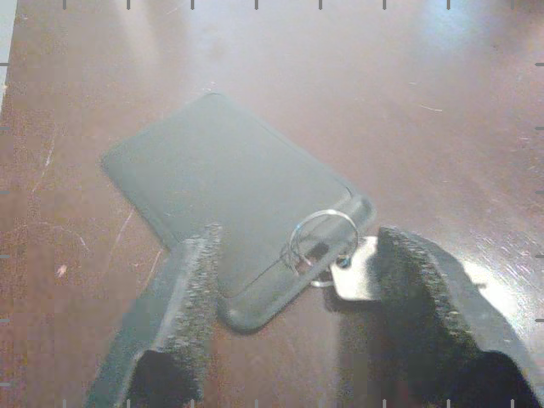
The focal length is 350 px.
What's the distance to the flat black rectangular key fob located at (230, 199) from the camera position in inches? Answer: 5.0 inches
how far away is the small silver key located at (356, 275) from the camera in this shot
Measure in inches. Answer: 4.3 inches
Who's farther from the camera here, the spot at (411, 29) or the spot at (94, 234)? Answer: the spot at (411, 29)
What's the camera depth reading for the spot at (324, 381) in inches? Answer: 3.7 inches
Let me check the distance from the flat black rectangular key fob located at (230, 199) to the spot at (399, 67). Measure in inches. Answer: 4.7 inches
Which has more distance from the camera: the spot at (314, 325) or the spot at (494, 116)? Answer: the spot at (494, 116)
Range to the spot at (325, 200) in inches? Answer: 4.9 inches
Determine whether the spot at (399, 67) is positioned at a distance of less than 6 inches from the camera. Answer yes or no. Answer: no
